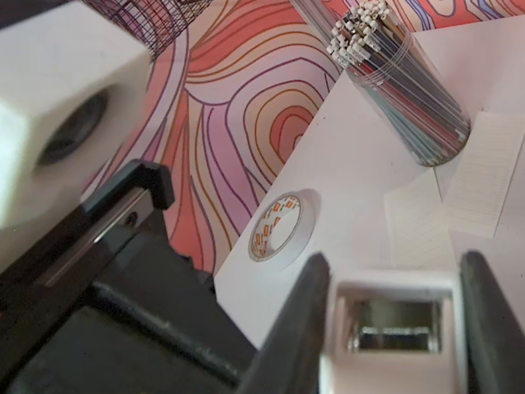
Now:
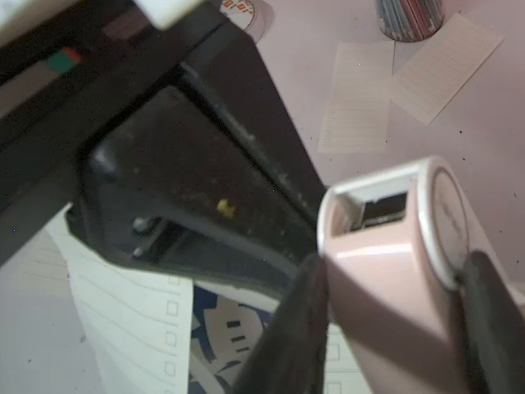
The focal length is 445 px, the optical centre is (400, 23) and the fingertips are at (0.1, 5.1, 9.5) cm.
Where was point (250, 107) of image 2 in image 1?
[164, 296]
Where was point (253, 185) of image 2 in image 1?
[174, 371]
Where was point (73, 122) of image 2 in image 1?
out of view
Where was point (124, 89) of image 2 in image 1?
[37, 325]
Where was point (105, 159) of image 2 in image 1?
out of view
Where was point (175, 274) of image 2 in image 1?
out of view
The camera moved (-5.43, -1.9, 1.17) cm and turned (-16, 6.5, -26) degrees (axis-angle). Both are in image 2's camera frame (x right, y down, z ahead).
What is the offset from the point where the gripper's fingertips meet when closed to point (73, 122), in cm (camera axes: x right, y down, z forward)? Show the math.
In image 1: out of view, so can't triangulate
Depth ≈ 9.2 cm
Right of the camera ≈ -6.8 cm
Down from the camera ≈ 1.9 cm
From the fingertips = (right, down, depth) - fingertips = (-6.8, 1.9, 9.2) - (0.1, 5.1, 9.5) = (-6.9, -3.2, -0.3) cm
Between the fingers? no
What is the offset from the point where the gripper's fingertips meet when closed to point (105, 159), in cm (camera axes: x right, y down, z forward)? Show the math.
In image 1: out of view, so can't triangulate
Depth ≈ 9.2 cm
Right of the camera ≈ -6.1 cm
Down from the camera ≈ 2.6 cm
From the fingertips = (right, down, depth) - fingertips = (-6.1, 2.6, 9.2) - (0.1, 5.1, 9.5) = (-6.2, -2.5, -0.3) cm
Between the fingers? no
